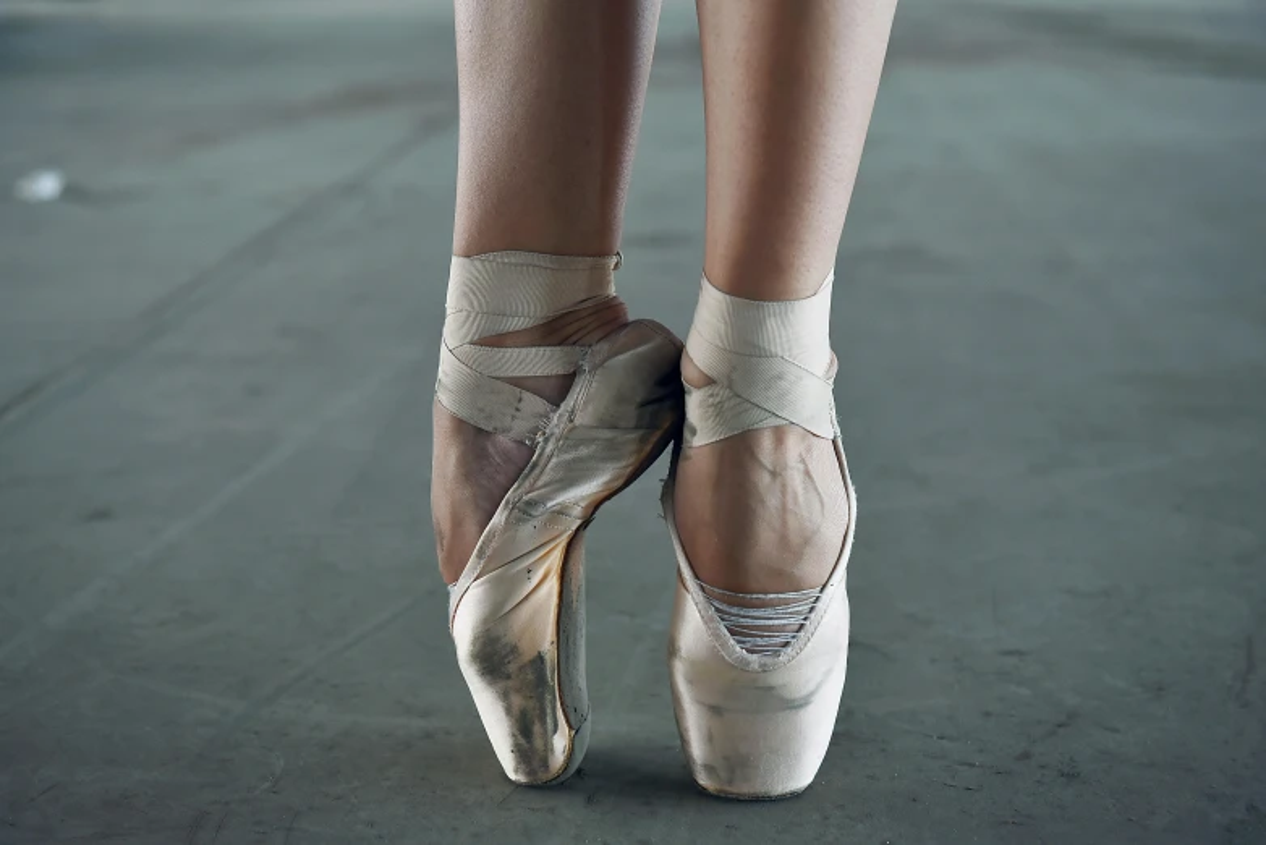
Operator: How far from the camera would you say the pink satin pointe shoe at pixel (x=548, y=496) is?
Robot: It's about 92.3 cm away.
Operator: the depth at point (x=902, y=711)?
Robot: I'd say 100.9 cm.
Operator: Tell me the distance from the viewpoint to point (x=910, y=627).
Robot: Point (x=910, y=627) sits about 109.8 cm away.
